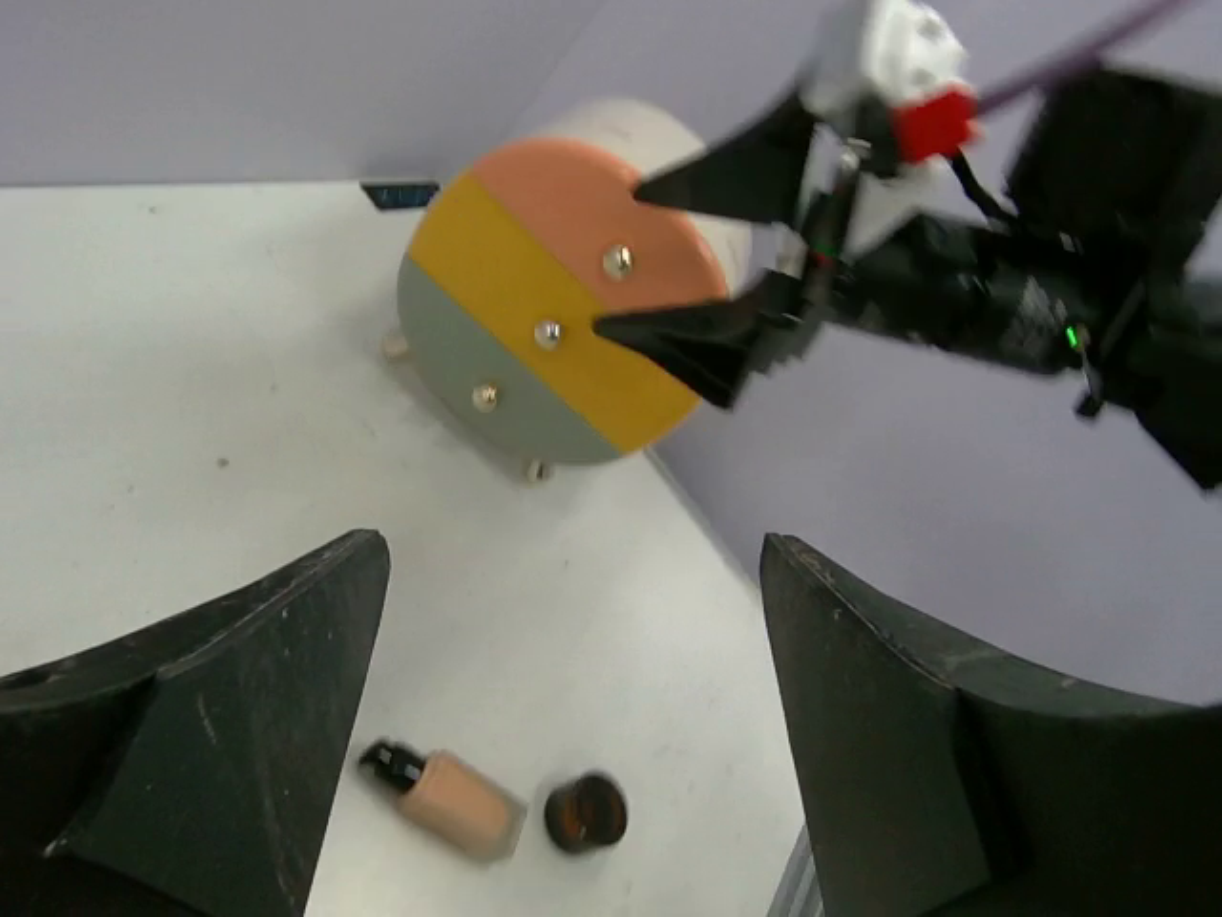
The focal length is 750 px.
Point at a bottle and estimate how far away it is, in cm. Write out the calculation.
Position in the image: (447, 797)
Endpoints: (422, 826), (465, 762)
Span in pixels = √((465 − 422)² + (826 − 762)²) = 77 px
Real span ≈ 4.1 cm
Distance = focal length × real span ÷ span in pixels = 750 × 4.1 ÷ 77 = 39.9 cm
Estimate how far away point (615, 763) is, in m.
0.53
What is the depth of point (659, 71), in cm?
70.4
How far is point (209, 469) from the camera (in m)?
0.45
